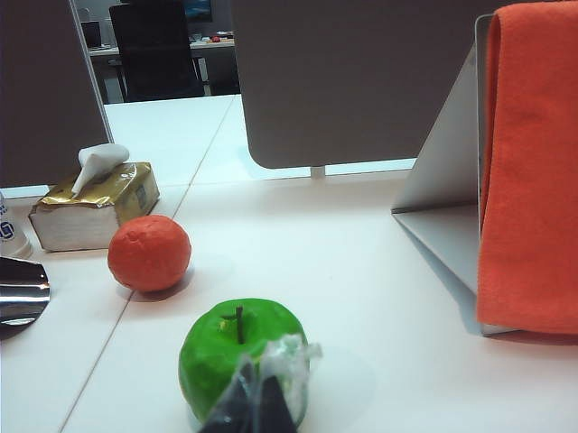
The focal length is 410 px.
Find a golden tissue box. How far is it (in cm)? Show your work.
Position in the image: (83, 221)
Endpoints: (33, 227), (158, 194)
Size in pixels = √((158 − 33)² + (227 − 194)²) = 129 px
Actual size ≈ 15.7 cm
Distance from the camera = focal length × actual size / size in pixels = 410 × 15.7 / 129 = 49.9 cm
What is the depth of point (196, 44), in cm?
351.0
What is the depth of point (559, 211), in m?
0.29
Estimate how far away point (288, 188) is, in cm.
60.9
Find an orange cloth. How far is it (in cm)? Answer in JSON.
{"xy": [528, 205], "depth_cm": 29.3}
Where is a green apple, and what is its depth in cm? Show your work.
Position in the image: (237, 327)
Endpoints: (181, 384), (283, 306)
Size in pixels = √((283 − 181)² + (384 − 306)²) = 128 px
Actual size ≈ 7.5 cm
Distance from the camera = focal length × actual size / size in pixels = 410 × 7.5 / 128 = 24.0 cm
